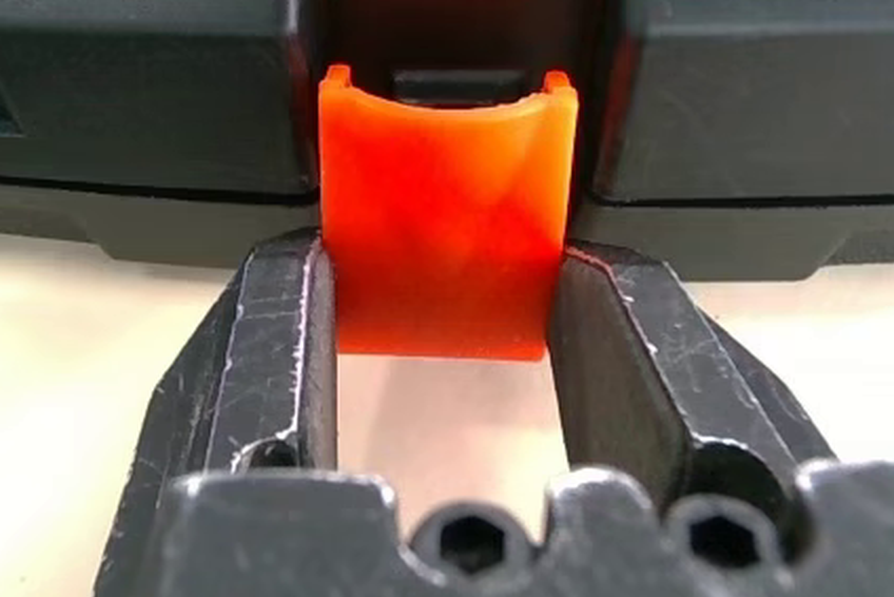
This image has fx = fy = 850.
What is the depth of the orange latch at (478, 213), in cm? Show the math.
True span ≈ 2.7 cm
Opposite edges: (324, 209), (566, 216)
Span in the image = sqrt((566 - 324)^2 + (216 - 209)^2) = 242 px
Distance from the camera = focal length * true span / span in the image = 850 * 2.7 / 242 = 9.5 cm
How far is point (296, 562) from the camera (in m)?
0.053
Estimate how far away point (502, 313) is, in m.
0.102
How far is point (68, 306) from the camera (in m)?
0.140
